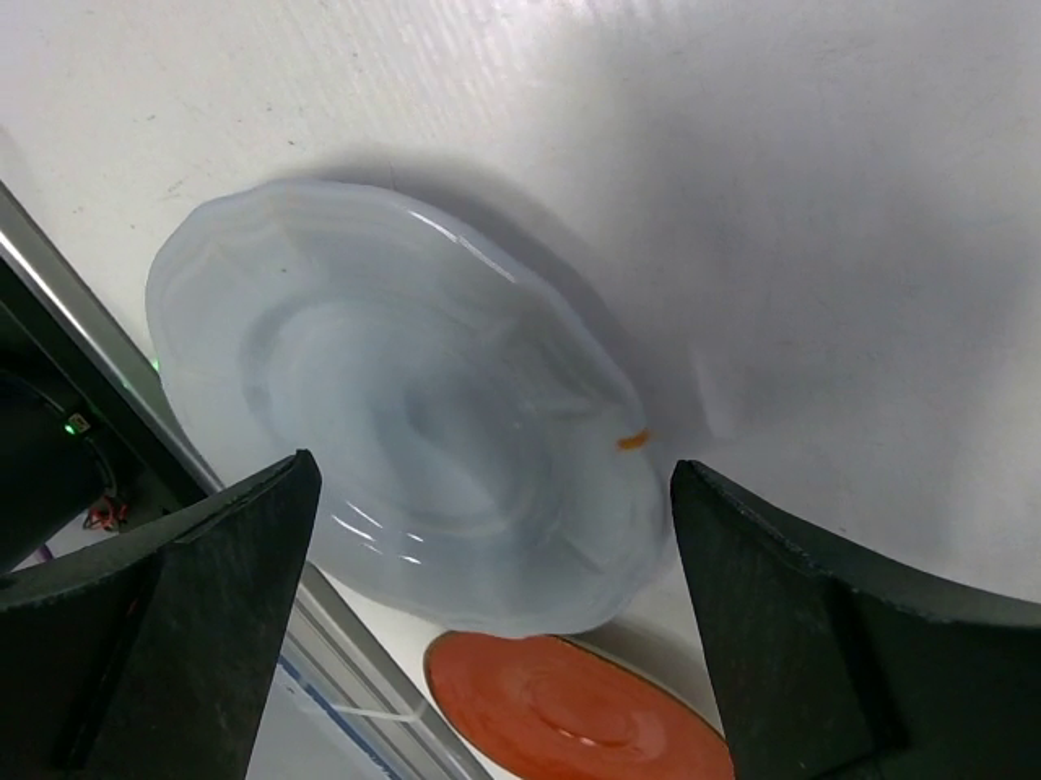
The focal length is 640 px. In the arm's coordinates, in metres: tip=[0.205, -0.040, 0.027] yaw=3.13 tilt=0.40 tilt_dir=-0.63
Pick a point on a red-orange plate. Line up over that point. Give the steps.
Red-orange plate: at (550, 710)
Where the gripper would land: (526, 408)
Gap right in the picture ≈ 0.015 m
Gap up in the picture ≈ -0.139 m
Picture right, in the arm's axes = (cos(yaw), sin(yaw)) = (cos(3.13), sin(3.13)) = (-1.000, 0.012)
Picture up, in the arm's axes = (-sin(yaw), cos(yaw)) = (-0.012, -1.000)
Move = gap right × picture right + gap up × picture up = 0.015 × (-1.000, 0.012) + (-0.139) × (-0.012, -1.000) = (-0.013, 0.139) m
Target = tip + move = (0.205, -0.040) + (-0.013, 0.139) = (0.192, 0.099) m
Distance to move = √((-0.013)² + 0.139²) = 0.140 m
Lined up before moving (within 0.02 m)? 0.140 ≥ 0.02, so no
